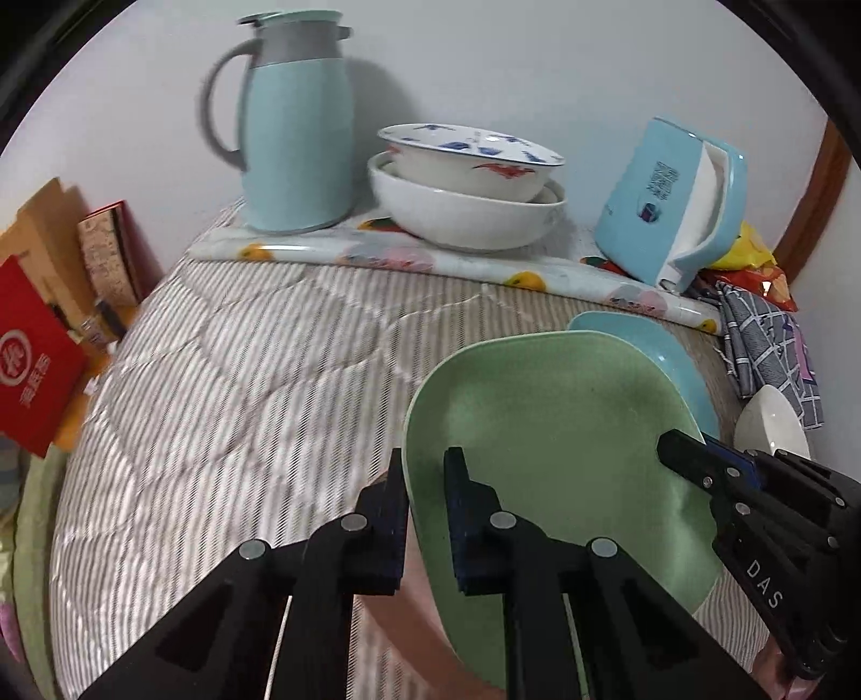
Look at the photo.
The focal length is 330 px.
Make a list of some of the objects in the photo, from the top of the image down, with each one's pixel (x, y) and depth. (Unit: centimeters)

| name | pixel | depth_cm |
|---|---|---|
| white bowl | [472, 161] | 21.0 |
| white bowl | [442, 217] | 23.8 |
| blue plate | [646, 334] | 24.6 |

